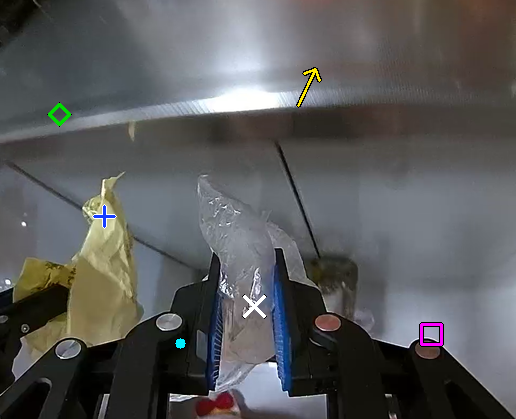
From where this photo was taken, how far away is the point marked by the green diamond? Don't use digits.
eight inches
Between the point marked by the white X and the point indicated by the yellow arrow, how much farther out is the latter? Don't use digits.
two inches
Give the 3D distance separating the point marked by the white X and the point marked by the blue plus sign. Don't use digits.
four inches
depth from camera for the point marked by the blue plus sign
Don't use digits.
six inches
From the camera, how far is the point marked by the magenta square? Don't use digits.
thirty inches
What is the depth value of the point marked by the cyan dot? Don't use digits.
three inches
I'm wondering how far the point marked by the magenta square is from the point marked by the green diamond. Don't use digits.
thirty-six inches
